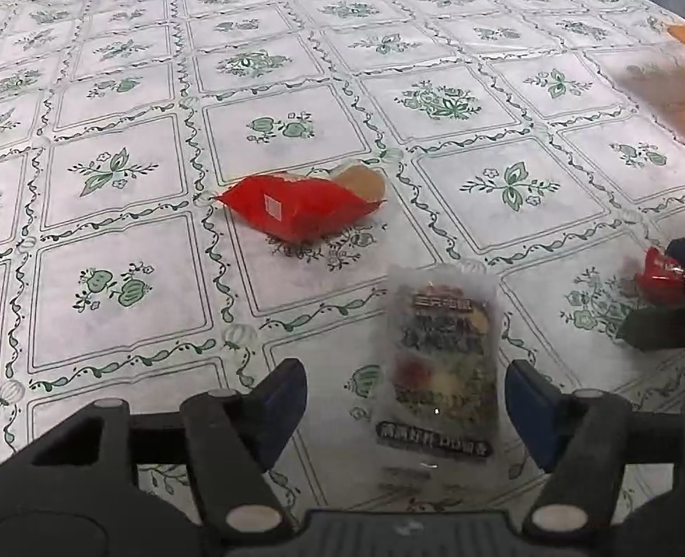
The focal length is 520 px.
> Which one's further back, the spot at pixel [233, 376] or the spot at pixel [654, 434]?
spot at pixel [233, 376]
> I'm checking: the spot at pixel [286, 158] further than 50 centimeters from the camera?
No.
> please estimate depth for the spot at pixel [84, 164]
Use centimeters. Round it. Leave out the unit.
27
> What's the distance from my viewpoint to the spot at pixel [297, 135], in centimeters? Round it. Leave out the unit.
29
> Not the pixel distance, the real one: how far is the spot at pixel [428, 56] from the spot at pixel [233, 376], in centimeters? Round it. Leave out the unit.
27
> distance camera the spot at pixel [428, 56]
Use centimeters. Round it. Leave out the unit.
35
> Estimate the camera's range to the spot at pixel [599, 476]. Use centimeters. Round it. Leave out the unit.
7
